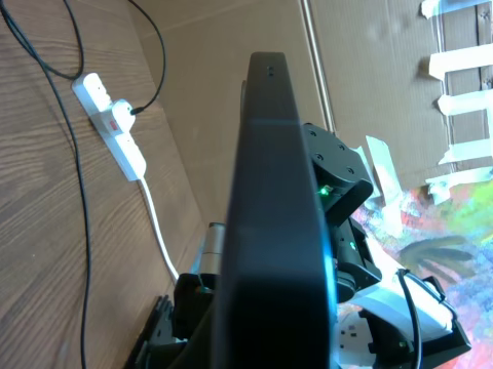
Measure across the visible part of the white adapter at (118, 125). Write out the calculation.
Actual span ~ 20.0 cm
Endpoints: (87, 75), (145, 168)
Span in the image = sqrt((145 - 87)**2 + (168 - 75)**2) = 110 px
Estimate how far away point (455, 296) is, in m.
1.076
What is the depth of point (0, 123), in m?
0.387
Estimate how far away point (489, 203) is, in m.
0.960
